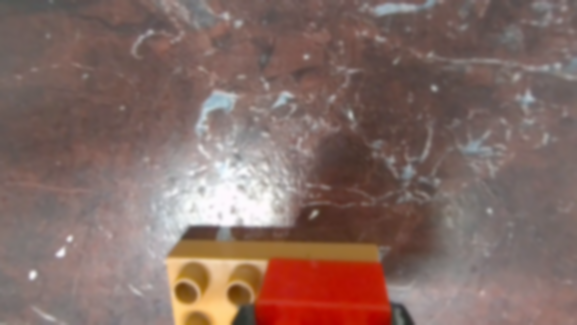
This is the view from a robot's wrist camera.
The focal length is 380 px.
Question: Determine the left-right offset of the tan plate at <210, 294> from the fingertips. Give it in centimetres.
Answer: 3.3 cm left

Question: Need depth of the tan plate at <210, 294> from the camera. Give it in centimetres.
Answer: 11.3 cm

